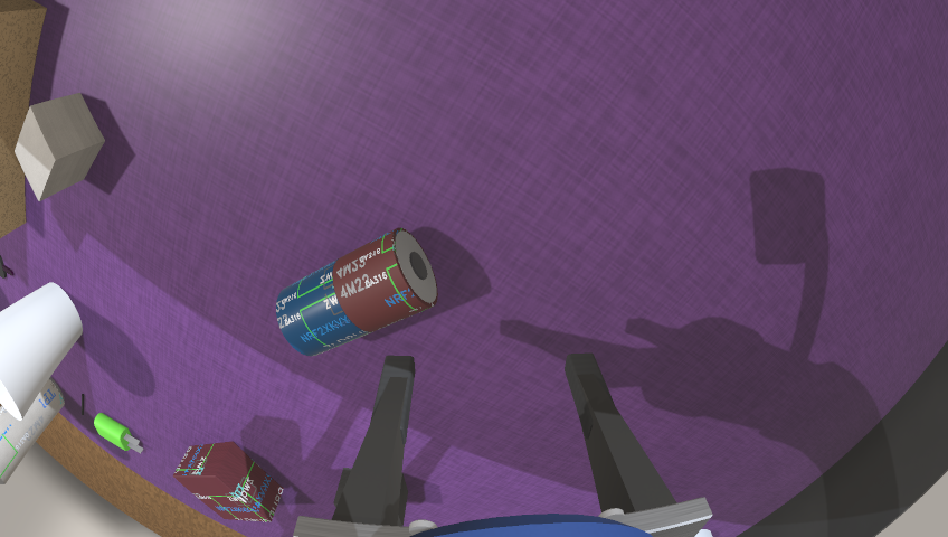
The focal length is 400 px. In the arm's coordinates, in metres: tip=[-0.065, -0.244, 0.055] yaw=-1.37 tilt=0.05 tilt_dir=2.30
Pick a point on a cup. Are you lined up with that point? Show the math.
Cup: at (44, 345)
Going straight down, the gripper lands at: (489, 292)
Error right in the image ≈ -0.299 m
Error up in the image ≈ -0.031 m
Image right, in the arm's axes = (cos(yaw), sin(yaw)) = (cos(-1.37), sin(-1.37)) = (0.199, -0.980)
Image up, in the arm's axes = (-sin(yaw), cos(yaw)) = (0.980, 0.199)
Move = error right · image right + error up · image up = -0.299 · (0.199, -0.980) + (-0.031) · (0.980, 0.199) = (-0.090, 0.287) m
Target = tip + move = (-0.065, -0.244) + (-0.090, 0.287) = (-0.155, 0.043) m
Length of the move = √((-0.090)² + 0.287²) = 0.301 m
Lined up (within 0.02 m)? 0.301 ≥ 0.02, so no
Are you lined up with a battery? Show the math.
Battery: at (358, 294)
Going straight down, the gripper lands at: (489, 292)
Error right in the image ≈ -0.049 m
Error up in the image ≈ 0.017 m
Image right, in the arm's axes = (cos(yaw), sin(yaw)) = (cos(-1.37), sin(-1.37)) = (0.199, -0.980)
Image up, in the arm's axes = (-sin(yaw), cos(yaw)) = (0.980, 0.199)
Move = error right · image right + error up · image up = -0.049 · (0.199, -0.980) + 0.017 · (0.980, 0.199) = (0.007, 0.051) m
Target = tip + move = (-0.065, -0.244) + (0.007, 0.051) = (-0.058, -0.193) m
Length of the move = √(0.007² + 0.051²) = 0.051 m
Lined up (within 0.02 m)? 0.051 ≥ 0.02, so no
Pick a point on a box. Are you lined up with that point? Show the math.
Box: at (229, 482)
Going straight down, the gripper lands at: (489, 292)
Error right in the image ≈ -0.179 m
Error up in the image ≈ -0.149 m
Image right, in the arm's axes = (cos(yaw), sin(yaw)) = (cos(-1.37), sin(-1.37)) = (0.199, -0.980)
Image up, in the arm's axes = (-sin(yaw), cos(yaw)) = (0.980, 0.199)
Move = error right · image right + error up · image up = -0.179 · (0.199, -0.980) + (-0.149) · (0.980, 0.199) = (-0.182, 0.146) m
Target = tip + move = (-0.065, -0.244) + (-0.182, 0.146) = (-0.247, -0.098) m
Length of the move = √((-0.182)² + 0.146²) = 0.233 m
Lined up (within 0.02 m)? 0.233 ≥ 0.02, so no
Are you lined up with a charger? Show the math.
Charger: at (116, 433)
Going straight down, the gripper lands at: (489, 292)
Error right in the image ≈ -0.336 m
Error up in the image ≈ -0.161 m
Image right, in the arm's axes = (cos(yaw), sin(yaw)) = (cos(-1.37), sin(-1.37)) = (0.199, -0.980)
Image up, in the arm's axes = (-sin(yaw), cos(yaw)) = (0.980, 0.199)
Move = error right · image right + error up · image up = -0.336 · (0.199, -0.980) + (-0.161) · (0.980, 0.199) = (-0.225, 0.297) m
Target = tip + move = (-0.065, -0.244) + (-0.225, 0.297) = (-0.290, 0.053) m
Length of the move = √((-0.225)² + 0.297²) = 0.373 m
Lined up (within 0.02 m)? 0.373 ≥ 0.02, so no
